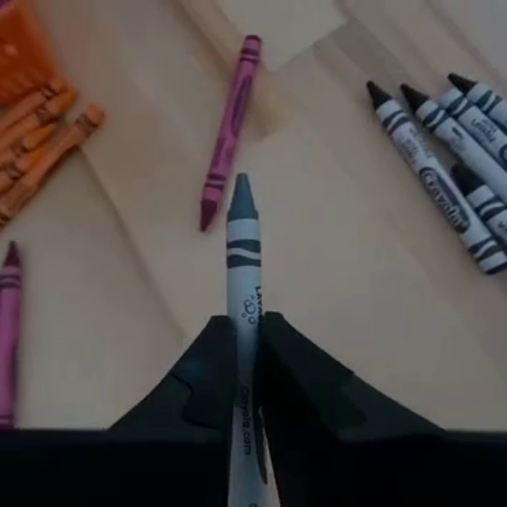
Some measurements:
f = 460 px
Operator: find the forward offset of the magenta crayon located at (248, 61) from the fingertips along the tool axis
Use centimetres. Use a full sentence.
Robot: Along where the gripper points, the separation between its tips and the magenta crayon located at (248, 61) is 12.6 cm.
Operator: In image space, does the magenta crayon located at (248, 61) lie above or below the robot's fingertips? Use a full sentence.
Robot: In the picture, the magenta crayon located at (248, 61) is above the robot's fingertips.
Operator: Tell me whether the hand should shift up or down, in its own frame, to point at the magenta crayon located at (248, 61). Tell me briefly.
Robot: Go up.
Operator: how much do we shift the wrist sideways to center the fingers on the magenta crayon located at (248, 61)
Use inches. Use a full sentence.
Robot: For the fingers to line up with the magenta crayon located at (248, 61), the hand should shift 0.5 in to the right.
